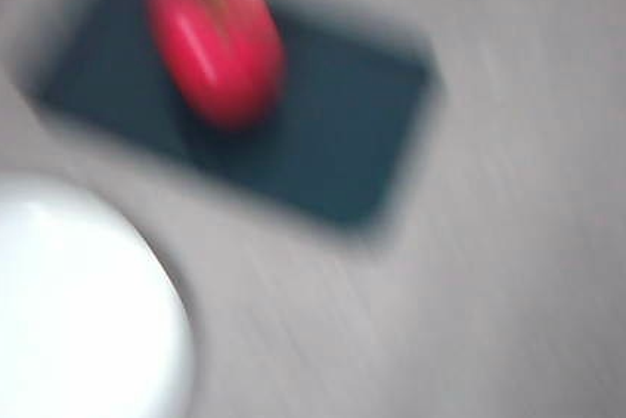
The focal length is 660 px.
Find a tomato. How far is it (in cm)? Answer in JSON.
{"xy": [219, 34], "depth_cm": 40.4}
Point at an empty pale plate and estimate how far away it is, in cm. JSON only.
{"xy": [21, 343], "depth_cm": 40.1}
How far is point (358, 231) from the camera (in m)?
0.444
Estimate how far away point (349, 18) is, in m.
0.503
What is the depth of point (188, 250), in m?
0.434
